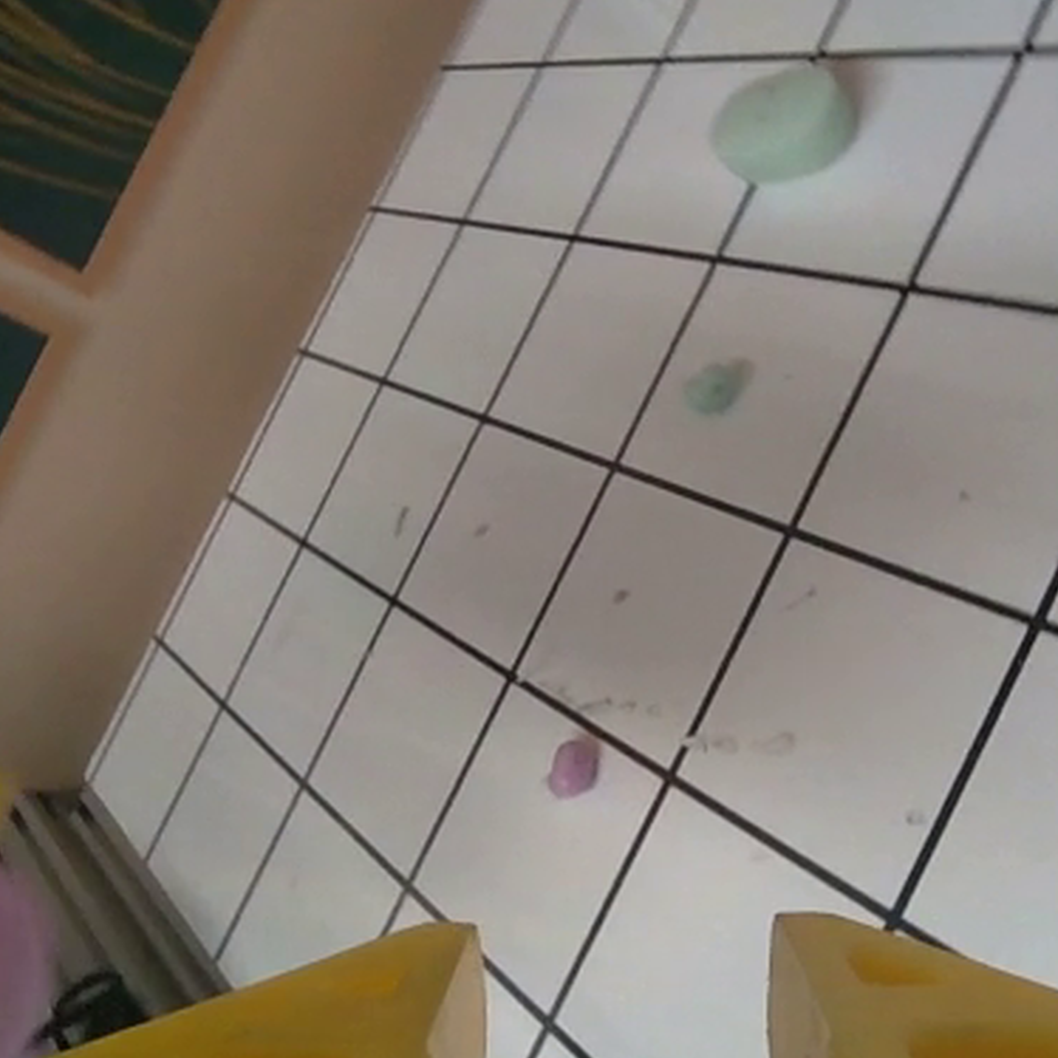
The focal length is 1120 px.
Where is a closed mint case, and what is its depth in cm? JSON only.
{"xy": [785, 123], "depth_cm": 44.7}
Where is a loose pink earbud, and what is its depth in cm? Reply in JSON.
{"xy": [575, 768], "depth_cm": 42.4}
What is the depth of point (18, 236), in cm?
65.2
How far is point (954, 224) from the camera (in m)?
0.408
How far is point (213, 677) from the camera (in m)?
0.637
